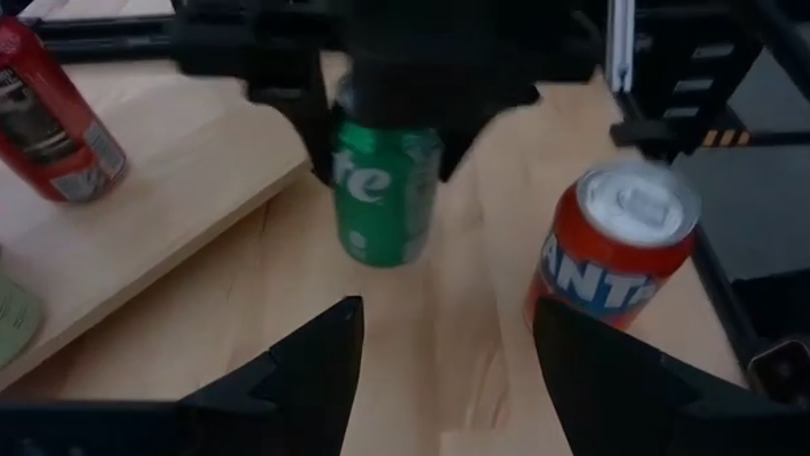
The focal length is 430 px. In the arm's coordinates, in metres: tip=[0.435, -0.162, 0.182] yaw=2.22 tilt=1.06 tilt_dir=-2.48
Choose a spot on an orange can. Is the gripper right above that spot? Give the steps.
Orange can: at (612, 254)
Going straight down, the gripper lands: below the picture
Offset right in the picture ≈ 0.077 m
Offset up in the picture ≈ 0.066 m
Picture right, in the arm's axes = (cos(yaw), sin(yaw)) = (cos(2.22), sin(2.22)) = (-0.605, 0.797)
Picture up, in the arm's axes = (-sin(yaw), cos(yaw)) = (-0.797, -0.605)
Move = offset right * picture right + offset up * picture up = 0.077 * (-0.605, 0.797) + 0.066 * (-0.797, -0.605) = (-0.099, 0.021) m
Target = tip + move = (0.435, -0.162) + (-0.099, 0.021) = (0.336, -0.141) m
Distance to move = sqrt((-0.099)^2 + 0.021^2) = 0.101 m
Lined up (within 0.02 m)? 0.101 >= 0.02, so no
